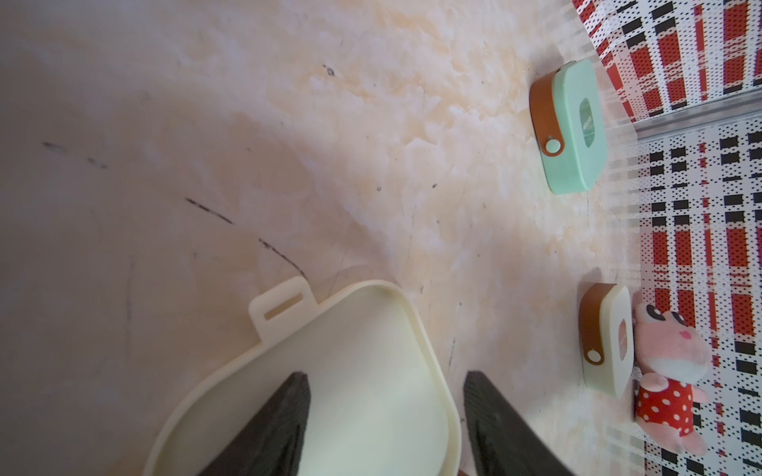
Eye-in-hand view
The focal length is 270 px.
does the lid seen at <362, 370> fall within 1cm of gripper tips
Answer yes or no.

no

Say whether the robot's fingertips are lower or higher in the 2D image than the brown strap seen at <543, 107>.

The robot's fingertips are lower in the 2D image.

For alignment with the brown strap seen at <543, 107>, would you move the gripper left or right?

Looks like right.

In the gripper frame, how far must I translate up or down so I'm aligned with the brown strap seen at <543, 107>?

It's 3.0in up in the gripper's frame.

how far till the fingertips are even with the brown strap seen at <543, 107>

Still 7.4in.

